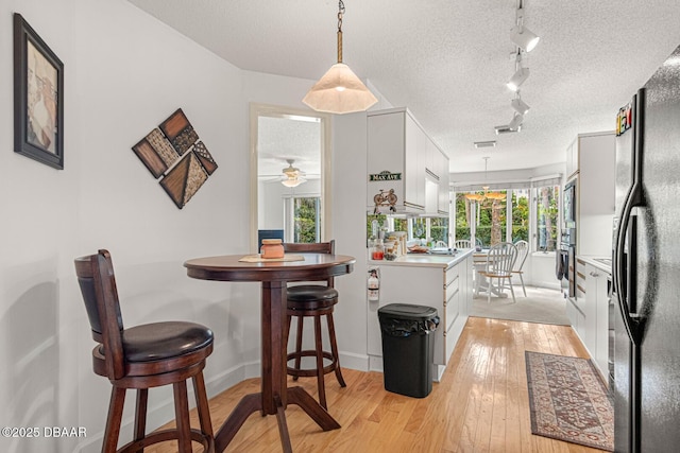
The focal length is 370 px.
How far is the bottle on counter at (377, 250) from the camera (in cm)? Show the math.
Opposite edges: (378, 238), (377, 260)
Real size ≈ 17.9 cm
Size in the image = √((378 - 377)² + (260 - 238)²) = 22 px
Distance from the camera = focal length × real size / size in the image = 370 × 17.9 / 22 = 301.0 cm
